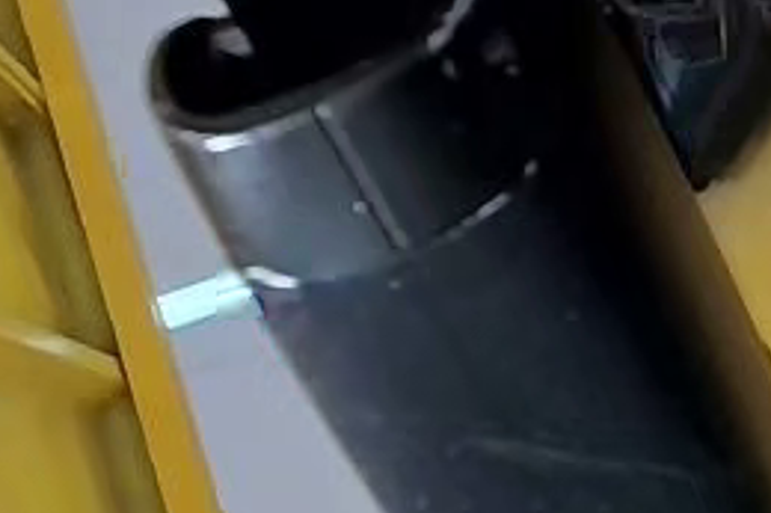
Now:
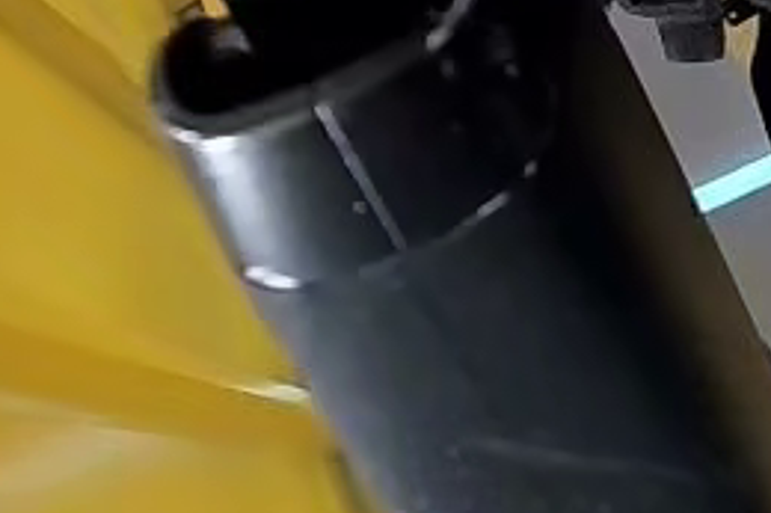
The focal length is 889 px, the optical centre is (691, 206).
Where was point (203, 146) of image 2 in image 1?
on the gripper
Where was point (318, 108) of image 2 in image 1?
on the gripper
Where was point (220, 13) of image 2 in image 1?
on the gripper
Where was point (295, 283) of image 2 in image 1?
on the gripper
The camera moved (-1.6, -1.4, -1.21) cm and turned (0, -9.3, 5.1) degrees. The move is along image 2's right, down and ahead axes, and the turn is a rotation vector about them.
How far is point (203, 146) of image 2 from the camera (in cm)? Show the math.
Match in image 1: it moves with the camera, so can't triangulate
Depth by eye ≈ 5.2 cm
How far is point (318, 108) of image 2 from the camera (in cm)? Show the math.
Match in image 1: it moves with the camera, so can't triangulate
Depth by eye ≈ 5.1 cm
